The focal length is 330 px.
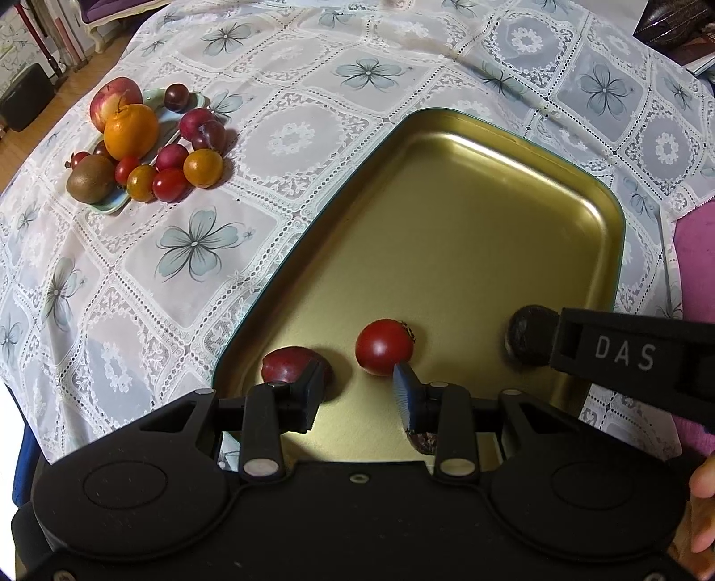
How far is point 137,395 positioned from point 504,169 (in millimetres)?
362

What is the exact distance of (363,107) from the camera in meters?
0.293

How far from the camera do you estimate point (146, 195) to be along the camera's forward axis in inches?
10.33

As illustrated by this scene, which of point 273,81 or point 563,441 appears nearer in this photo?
point 563,441

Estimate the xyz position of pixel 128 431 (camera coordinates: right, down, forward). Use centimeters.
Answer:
(-5.7, 3.4, 6.1)

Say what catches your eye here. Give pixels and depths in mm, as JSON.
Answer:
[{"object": "apple", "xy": [112, 97], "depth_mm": 252}, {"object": "small green plate", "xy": [112, 201], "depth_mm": 276}, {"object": "gold tray", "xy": [468, 214], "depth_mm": 248}, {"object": "dark wrinkled fruit", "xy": [529, 341], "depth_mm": 185}, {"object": "dark red plum", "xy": [286, 364], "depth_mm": 179}, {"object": "red tomato", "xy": [384, 346], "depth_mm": 187}]

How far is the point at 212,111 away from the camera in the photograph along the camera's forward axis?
0.309 m

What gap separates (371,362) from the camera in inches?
7.48

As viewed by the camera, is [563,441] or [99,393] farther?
[99,393]

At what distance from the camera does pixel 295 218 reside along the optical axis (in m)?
0.246

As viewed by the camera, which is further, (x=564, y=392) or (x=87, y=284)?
(x=87, y=284)

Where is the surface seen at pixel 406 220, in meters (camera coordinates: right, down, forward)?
(0.034, -0.053, 0.247)

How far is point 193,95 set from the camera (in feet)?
1.044

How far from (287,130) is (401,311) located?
201 mm

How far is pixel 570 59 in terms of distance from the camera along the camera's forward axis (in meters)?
0.290

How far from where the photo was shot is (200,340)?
0.206 metres

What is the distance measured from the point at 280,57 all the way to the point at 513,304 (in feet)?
1.273

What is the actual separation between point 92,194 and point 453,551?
15.46 inches
